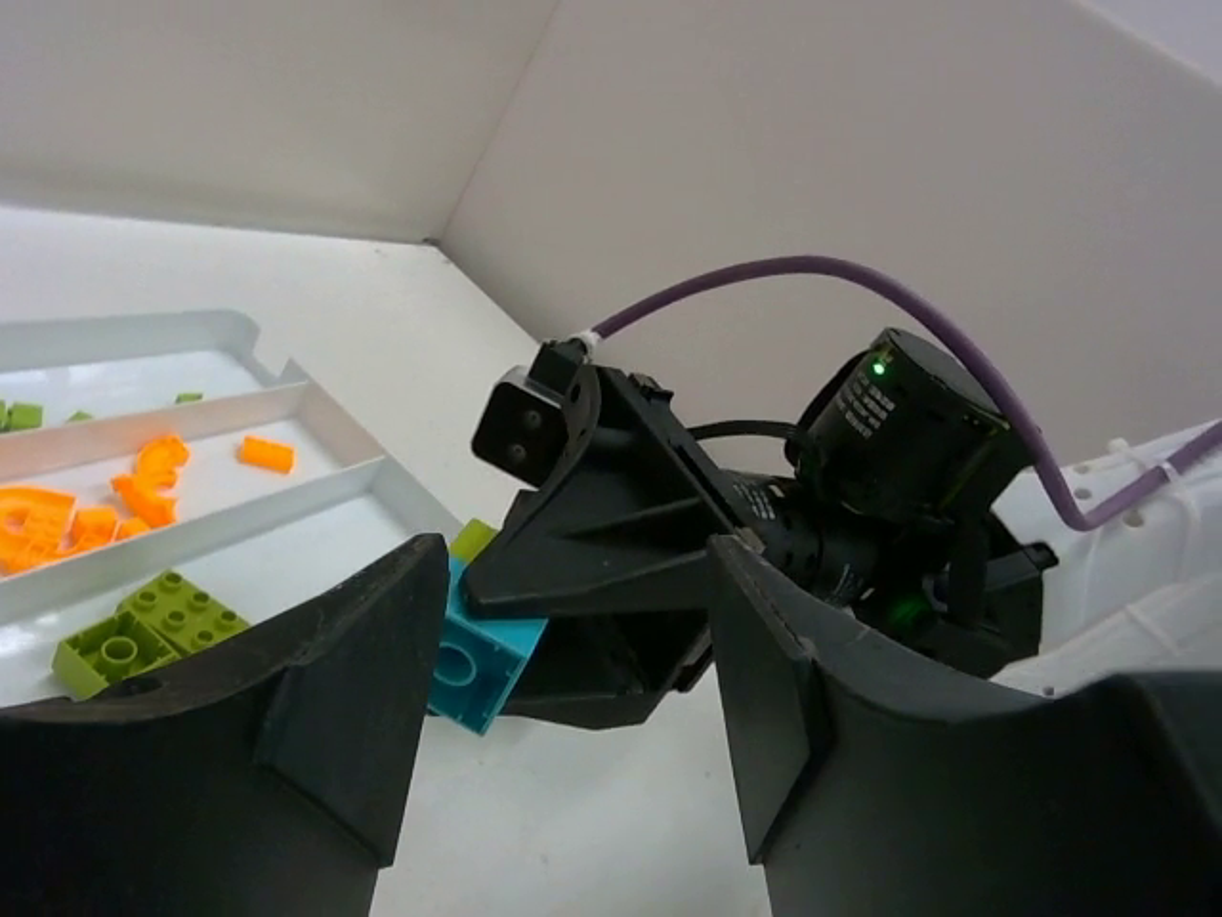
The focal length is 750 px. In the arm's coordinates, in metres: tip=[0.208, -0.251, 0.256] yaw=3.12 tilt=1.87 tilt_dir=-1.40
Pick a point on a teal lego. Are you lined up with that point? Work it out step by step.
Teal lego: pixel (478, 660)
Where the gripper would land if it went straight down: below the image
Error right in the image ≈ -0.003 m
Error up in the image ≈ 0.010 m
Image right, in the arm's axes = (cos(yaw), sin(yaw)) = (cos(3.12), sin(3.12)) = (-1.000, 0.022)
Image up, in the arm's axes = (-sin(yaw), cos(yaw)) = (-0.022, -1.000)
Move = error right * image right + error up * image up = -0.003 * (-1.000, 0.022) + 0.010 * (-0.022, -1.000) = (0.003, -0.010) m
Target = tip + move = (0.208, -0.251) + (0.003, -0.010) = (0.211, -0.261) m
Length of the move = sqrt(0.003^2 + (-0.010)^2) = 0.010 m
Lined up (within 0.02 m)? 0.010 < 0.02, so yes
